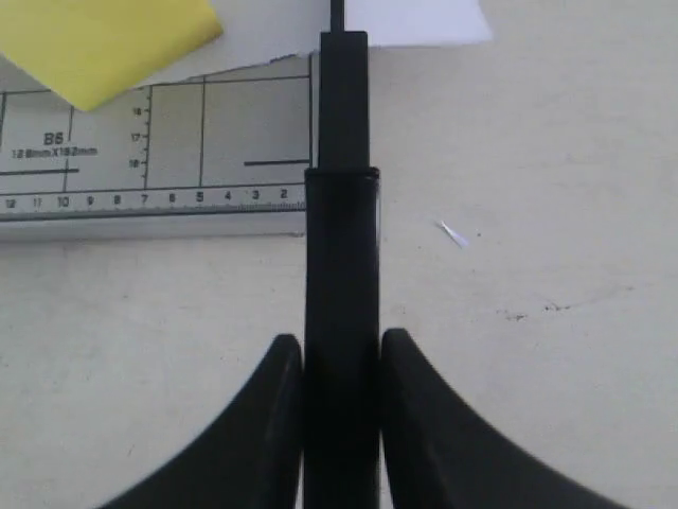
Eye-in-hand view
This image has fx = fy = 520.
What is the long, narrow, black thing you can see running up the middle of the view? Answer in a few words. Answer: A straight black bar-like object
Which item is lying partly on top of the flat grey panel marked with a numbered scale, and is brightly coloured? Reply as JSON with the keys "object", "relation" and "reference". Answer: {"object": "yellow paper", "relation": "on", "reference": "grey panel with numbered scale"}
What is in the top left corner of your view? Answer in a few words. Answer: A yellow piece of paper
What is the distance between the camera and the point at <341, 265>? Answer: 4.0 inches.
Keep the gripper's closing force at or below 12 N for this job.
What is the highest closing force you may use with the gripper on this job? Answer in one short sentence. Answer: The highest closing force I may use is 12 N.
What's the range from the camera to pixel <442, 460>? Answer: I'd estimate 2.6 inches.
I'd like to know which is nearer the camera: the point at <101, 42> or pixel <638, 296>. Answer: The point at <101, 42> is closer.
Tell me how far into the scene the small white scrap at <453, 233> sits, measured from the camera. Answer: 8.2 inches, roughly.
